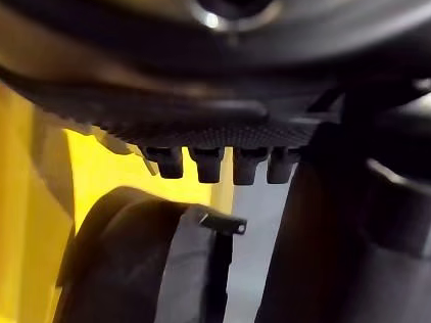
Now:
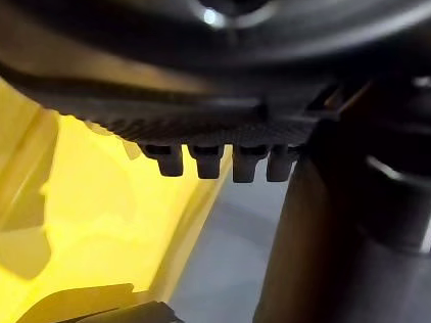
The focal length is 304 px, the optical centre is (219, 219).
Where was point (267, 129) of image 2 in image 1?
on the gripper
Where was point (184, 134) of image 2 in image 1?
on the gripper
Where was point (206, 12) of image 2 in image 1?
moved
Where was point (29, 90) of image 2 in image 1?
on the gripper
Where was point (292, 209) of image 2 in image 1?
on the gripper
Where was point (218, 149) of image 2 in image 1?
on the gripper
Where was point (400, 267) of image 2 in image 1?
on the gripper
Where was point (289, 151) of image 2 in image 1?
on the gripper
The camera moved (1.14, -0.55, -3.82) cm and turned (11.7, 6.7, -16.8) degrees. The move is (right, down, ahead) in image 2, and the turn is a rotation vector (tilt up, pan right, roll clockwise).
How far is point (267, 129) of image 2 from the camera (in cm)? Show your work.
Match in image 1: it moves with the camera, so can't triangulate
Estimated depth ≈ 6.2 cm
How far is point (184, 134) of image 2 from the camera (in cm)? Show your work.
Match in image 1: it moves with the camera, so can't triangulate
Estimated depth ≈ 7.1 cm
